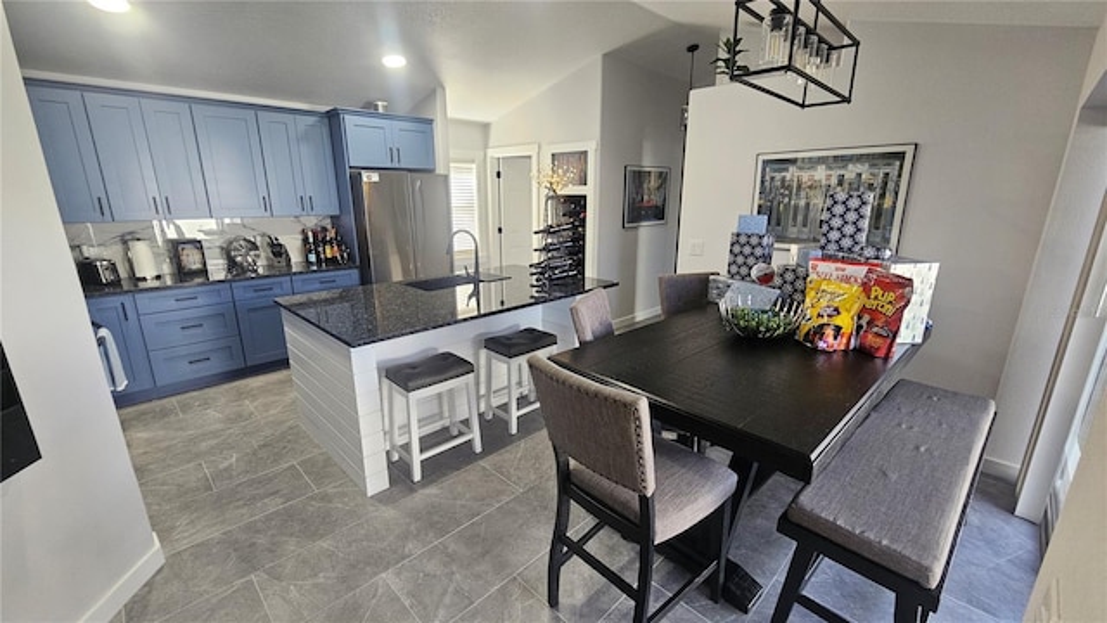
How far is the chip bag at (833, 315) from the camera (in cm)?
171.9
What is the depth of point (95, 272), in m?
3.254
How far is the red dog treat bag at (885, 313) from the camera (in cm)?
163.3
